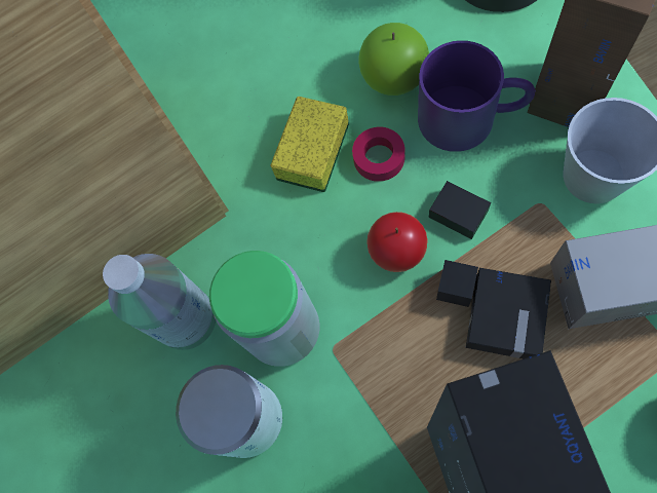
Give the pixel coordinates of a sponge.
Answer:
[310,144]

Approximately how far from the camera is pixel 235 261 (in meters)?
0.56

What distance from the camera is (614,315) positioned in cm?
61.9

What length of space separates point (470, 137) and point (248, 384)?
0.35m

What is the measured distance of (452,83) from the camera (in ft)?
2.44

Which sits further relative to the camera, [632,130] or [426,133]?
[426,133]

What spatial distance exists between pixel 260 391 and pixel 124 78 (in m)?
0.28

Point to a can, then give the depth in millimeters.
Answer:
(228,413), 550 millimeters

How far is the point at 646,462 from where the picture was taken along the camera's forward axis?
1.978ft

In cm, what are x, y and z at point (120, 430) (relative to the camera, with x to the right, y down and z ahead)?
(-21.0, 18.6, 66.6)

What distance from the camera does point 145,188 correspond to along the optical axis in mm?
597

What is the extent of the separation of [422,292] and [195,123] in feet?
1.09

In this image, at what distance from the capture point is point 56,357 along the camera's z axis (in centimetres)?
69.8

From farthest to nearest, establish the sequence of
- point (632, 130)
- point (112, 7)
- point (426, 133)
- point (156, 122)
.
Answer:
point (112, 7) > point (426, 133) > point (632, 130) > point (156, 122)

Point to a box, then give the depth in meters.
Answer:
(508, 313), 0.633 meters

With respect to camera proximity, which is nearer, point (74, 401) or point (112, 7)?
point (74, 401)

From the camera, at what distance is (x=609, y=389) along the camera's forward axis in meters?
0.63

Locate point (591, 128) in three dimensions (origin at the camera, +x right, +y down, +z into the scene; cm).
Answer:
(27.1, -12.1, 67.4)

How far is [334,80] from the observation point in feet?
2.54

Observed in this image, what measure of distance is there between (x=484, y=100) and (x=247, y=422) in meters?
0.44
